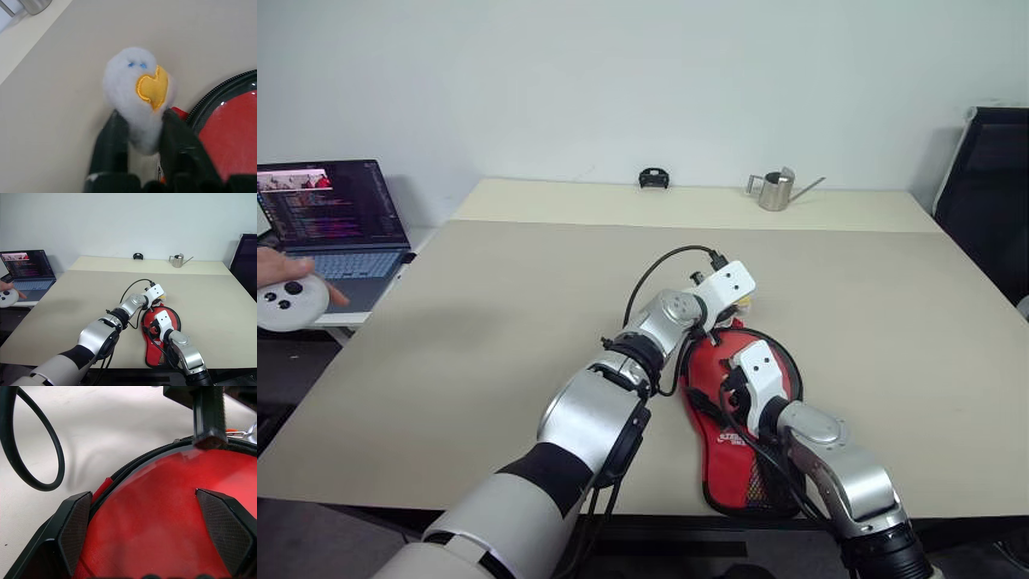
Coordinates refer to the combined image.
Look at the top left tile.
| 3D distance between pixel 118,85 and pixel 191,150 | 4 centimeters |
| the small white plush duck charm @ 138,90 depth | 8 centimeters |
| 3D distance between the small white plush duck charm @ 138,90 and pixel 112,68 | 2 centimeters |
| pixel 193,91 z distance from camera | 15 centimeters |
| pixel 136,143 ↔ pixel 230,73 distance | 11 centimeters |
